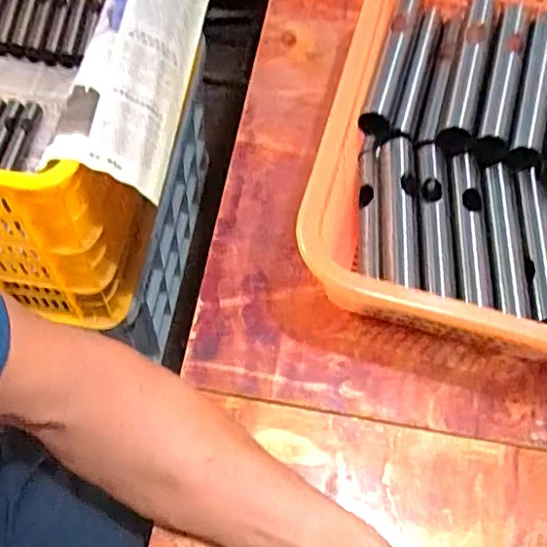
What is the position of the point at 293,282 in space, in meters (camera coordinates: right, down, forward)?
(0.017, 0.011, 0.456)

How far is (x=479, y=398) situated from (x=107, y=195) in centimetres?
45.6

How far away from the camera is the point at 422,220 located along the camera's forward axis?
1.434ft

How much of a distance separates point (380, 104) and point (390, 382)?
217 mm

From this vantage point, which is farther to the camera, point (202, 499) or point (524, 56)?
point (524, 56)

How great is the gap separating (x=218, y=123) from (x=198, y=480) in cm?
128.0

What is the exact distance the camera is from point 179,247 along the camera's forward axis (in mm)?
1153

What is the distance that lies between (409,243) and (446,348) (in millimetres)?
87

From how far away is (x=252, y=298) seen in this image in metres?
0.45

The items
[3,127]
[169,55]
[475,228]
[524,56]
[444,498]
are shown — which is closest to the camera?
[444,498]

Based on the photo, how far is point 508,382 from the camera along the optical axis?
426mm

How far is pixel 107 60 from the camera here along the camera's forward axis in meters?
0.63

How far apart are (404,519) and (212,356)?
186 millimetres

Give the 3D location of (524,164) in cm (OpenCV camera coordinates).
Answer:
(19.4, -7.9, 45.3)

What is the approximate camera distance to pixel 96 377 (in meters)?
0.33

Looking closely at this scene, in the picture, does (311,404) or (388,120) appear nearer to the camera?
(311,404)

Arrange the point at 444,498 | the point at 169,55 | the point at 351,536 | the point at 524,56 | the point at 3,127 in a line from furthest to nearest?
the point at 3,127, the point at 169,55, the point at 524,56, the point at 444,498, the point at 351,536

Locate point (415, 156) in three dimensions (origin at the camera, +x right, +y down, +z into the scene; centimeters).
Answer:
(11.3, -8.8, 46.8)

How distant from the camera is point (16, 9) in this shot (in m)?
0.98

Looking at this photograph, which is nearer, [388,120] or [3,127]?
[388,120]

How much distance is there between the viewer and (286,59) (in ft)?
1.89

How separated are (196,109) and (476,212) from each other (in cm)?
77.9

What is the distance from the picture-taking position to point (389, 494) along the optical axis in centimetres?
37.8
